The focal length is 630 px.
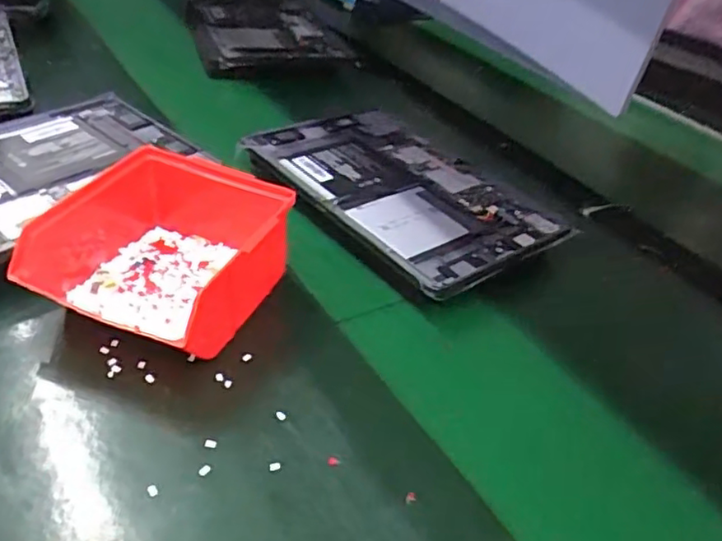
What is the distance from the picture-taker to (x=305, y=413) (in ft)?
1.157

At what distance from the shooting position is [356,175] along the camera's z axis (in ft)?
1.834

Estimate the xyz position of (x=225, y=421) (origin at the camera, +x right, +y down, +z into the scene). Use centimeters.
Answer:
(-7.4, 8.3, 34.4)

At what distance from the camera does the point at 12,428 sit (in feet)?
1.070

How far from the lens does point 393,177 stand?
1.847 ft

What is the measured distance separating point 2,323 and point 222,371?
0.458ft

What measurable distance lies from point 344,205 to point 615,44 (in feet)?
3.095

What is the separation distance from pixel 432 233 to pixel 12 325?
0.296 metres

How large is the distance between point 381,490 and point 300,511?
42 millimetres

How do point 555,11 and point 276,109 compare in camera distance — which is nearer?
point 276,109

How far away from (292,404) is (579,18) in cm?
102.1

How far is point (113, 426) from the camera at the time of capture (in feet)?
1.098

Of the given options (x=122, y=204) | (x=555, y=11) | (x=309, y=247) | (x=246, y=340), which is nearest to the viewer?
(x=246, y=340)

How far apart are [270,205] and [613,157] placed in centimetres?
77.1

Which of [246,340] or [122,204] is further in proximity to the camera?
[122,204]

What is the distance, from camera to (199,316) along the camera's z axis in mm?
350

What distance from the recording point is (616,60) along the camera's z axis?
4.086 ft

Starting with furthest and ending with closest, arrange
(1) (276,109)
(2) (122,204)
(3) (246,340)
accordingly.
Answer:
(1) (276,109) → (2) (122,204) → (3) (246,340)

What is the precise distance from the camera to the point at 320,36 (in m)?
0.861

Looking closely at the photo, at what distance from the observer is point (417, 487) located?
322mm

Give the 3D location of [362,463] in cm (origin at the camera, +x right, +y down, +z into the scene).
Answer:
(0.1, 10.2, 33.2)

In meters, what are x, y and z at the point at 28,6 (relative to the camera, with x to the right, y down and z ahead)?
(-0.371, -0.294, 0.701)

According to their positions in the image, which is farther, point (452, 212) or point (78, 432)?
point (452, 212)
